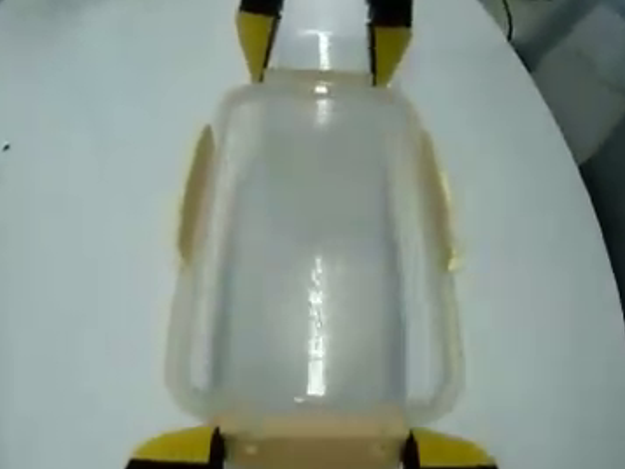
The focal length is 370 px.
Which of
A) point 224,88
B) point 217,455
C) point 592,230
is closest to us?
point 217,455

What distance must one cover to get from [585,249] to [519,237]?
0.07 meters

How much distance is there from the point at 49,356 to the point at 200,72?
0.29 meters

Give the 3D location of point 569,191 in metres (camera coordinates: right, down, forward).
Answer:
(0.227, -0.042, 0.270)

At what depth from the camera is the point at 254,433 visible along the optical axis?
0.331 ft

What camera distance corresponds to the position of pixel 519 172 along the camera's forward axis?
0.907 ft

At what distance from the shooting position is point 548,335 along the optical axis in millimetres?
209

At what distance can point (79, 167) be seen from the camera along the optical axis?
0.911 feet

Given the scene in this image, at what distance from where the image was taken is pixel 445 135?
0.959 feet

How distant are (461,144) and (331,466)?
10.58 inches

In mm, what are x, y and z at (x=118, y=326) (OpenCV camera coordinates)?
(-127, 58, 212)

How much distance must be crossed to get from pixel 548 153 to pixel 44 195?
0.46 m

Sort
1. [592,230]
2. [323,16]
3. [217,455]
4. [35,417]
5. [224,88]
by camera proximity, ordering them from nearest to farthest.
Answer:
[217,455] < [35,417] < [592,230] < [224,88] < [323,16]

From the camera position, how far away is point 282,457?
10.0 centimetres

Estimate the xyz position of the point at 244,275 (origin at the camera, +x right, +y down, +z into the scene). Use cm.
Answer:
(-4.2, 2.5, 22.4)

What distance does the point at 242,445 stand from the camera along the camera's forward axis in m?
0.10

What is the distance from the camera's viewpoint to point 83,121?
30.7 centimetres

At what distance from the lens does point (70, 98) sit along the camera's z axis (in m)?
0.33

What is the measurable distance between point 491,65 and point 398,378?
35.3cm

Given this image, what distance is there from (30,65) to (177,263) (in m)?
0.45

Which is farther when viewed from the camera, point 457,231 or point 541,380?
point 457,231

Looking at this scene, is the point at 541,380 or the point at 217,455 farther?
the point at 541,380

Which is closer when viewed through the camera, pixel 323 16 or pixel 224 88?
pixel 224 88
